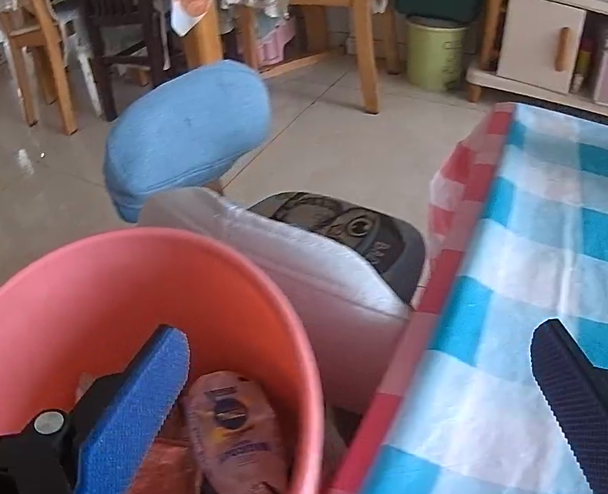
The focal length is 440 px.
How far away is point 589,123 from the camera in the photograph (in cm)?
38.6

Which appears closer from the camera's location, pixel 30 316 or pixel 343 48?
pixel 30 316

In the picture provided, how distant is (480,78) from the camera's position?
1264 mm

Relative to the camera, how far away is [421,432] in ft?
0.610

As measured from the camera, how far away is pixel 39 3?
43.61 inches

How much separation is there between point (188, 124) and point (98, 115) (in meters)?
1.312

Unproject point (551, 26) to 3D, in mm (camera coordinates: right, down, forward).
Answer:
(715, -647, 1026)

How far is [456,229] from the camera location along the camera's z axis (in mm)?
292

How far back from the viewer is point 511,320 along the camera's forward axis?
0.751ft

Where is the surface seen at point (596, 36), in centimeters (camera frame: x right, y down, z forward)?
(87.1, -63.1, 100.0)

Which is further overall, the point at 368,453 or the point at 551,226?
the point at 551,226

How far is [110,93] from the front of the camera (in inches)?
56.51

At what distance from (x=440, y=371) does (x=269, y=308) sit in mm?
91

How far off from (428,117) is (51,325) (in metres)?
1.278

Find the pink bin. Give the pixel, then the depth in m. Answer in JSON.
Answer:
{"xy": [25, 305], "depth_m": 0.220}

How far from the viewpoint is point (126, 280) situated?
23.9cm

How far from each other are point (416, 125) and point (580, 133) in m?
0.932

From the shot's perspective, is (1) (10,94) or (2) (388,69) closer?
(2) (388,69)
